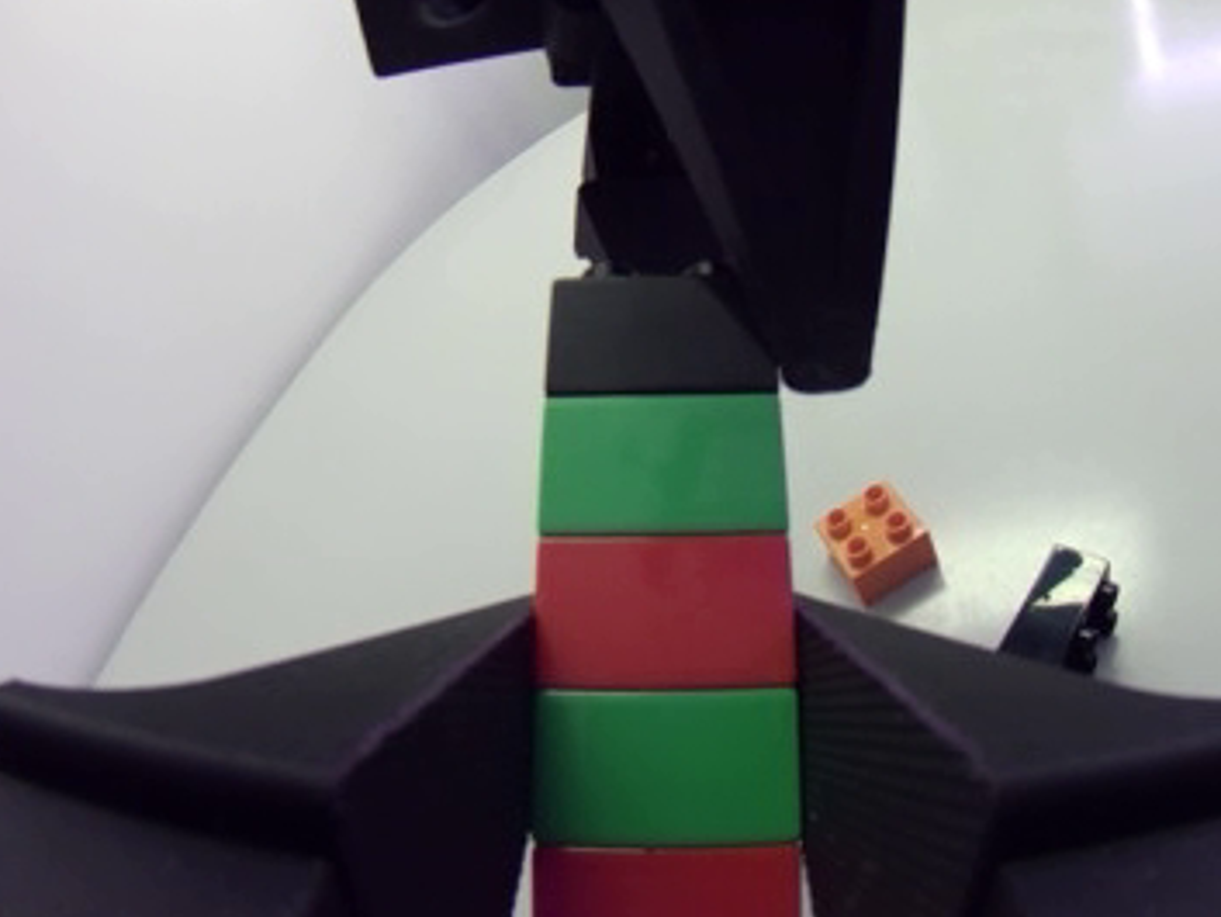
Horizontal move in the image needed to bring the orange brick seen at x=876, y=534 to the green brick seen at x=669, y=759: left.
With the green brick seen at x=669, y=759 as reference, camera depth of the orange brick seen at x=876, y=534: farther.
